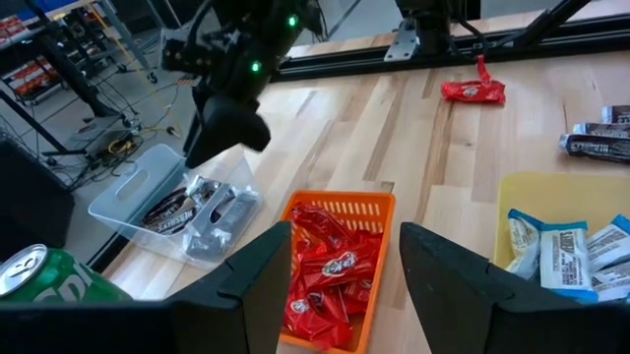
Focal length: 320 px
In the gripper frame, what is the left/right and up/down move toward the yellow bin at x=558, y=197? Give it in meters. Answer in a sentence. Aligning the claw with the yellow bin at x=558, y=197 in the end effector's frame takes 0.195 metres right and 0.050 metres down.
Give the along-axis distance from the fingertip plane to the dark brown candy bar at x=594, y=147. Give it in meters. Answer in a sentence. Along where the gripper points, the separation between its tips and the dark brown candy bar at x=594, y=147 is 0.226 metres.
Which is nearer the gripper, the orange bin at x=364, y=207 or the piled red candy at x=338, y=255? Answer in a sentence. Of the orange bin at x=364, y=207 and the piled red candy at x=338, y=255, the fingertips are closer to the piled red candy.
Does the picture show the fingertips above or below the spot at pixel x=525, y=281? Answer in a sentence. The fingertips appear above the spot at pixel x=525, y=281 in the picture.
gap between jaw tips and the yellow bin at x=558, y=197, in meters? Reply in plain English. Straight-line range from the fingertips to the yellow bin at x=558, y=197: 0.253 metres.
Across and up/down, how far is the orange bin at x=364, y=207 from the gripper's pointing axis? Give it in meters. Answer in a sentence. In the end effector's frame, pointing the fingers straight at the orange bin at x=364, y=207 calls for a shift of 0.037 metres right and 0.083 metres down.
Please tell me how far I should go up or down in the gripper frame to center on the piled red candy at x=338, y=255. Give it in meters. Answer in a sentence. The up/down move of the end effector in its own frame that lines it up with the piled red candy at x=338, y=255 is 0.108 metres down.
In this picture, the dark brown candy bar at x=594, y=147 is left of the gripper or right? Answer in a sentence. To center on the dark brown candy bar at x=594, y=147, the arm must translate right.
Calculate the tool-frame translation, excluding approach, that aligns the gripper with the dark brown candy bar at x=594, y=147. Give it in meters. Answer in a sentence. The alignment correction needed for the dark brown candy bar at x=594, y=147 in the gripper's own frame is 0.278 metres right and 0.025 metres down.
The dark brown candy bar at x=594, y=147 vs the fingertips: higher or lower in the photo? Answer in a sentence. In the photo, the dark brown candy bar at x=594, y=147 appears higher than the fingertips.
